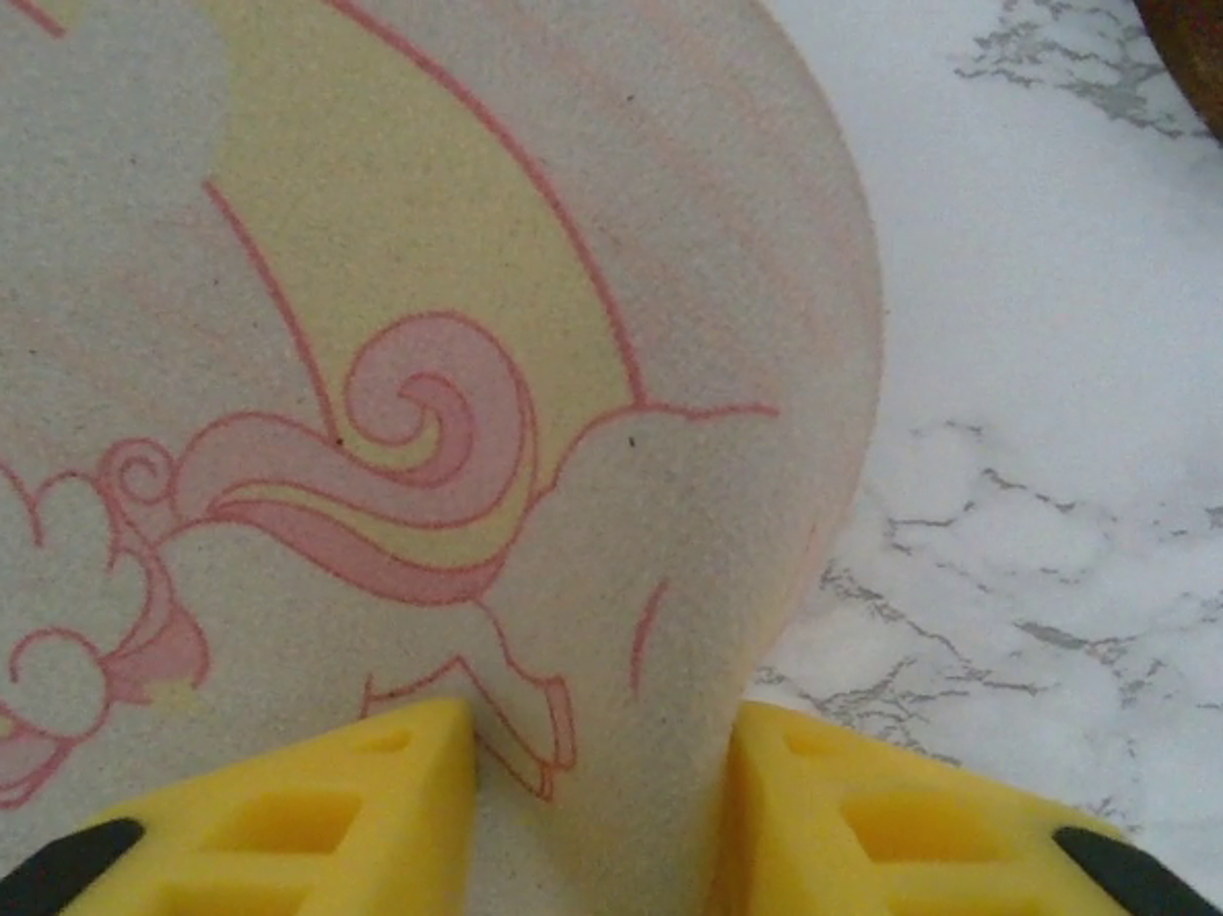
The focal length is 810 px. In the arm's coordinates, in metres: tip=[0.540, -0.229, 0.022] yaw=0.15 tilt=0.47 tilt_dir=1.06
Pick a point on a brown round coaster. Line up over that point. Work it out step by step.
Brown round coaster: pixel (1211, 62)
Going straight down, the gripper lands at: (597, 743)
Gap right in the image ≈ 0.080 m
Gap up in the image ≈ 0.083 m
Image right, in the arm's axes = (cos(yaw), sin(yaw)) = (cos(0.15), sin(0.15)) = (0.989, 0.149)
Image up, in the arm's axes = (-sin(yaw), cos(yaw)) = (-0.149, 0.989)
Move = gap right × image right + gap up × image up = 0.080 × (0.989, 0.149) + 0.083 × (-0.149, 0.989) = (0.067, 0.094) m
Target = tip + move = (0.540, -0.229) + (0.067, 0.094) = (0.607, -0.135) m
Length of the move = √(0.067² + 0.094²) = 0.115 m
Lined up to begin with (within 0.02 m)? 0.115 ≥ 0.02, so no
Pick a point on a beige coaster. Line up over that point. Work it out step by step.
Beige coaster: pixel (345, 310)
Going straight down, the gripper lands at: (597, 743)
Gap right in the image ≈ -0.027 m
Gap up in the image ≈ 0.050 m
Image right, in the arm's axes = (cos(yaw), sin(yaw)) = (cos(0.15), sin(0.15)) = (0.989, 0.149)
Image up, in the arm's axes = (-sin(yaw), cos(yaw)) = (-0.149, 0.989)
Move = gap right × image right + gap up × image up = -0.027 × (0.989, 0.149) + 0.050 × (-0.149, 0.989) = (-0.034, 0.045) m
Target = tip + move = (0.540, -0.229) + (-0.034, 0.045) = (0.506, -0.184) m
Length of the move = √((-0.034)² + 0.045²) = 0.056 m
Lined up to begin with (within 0.02 m)? 0.056 ≥ 0.02, so no
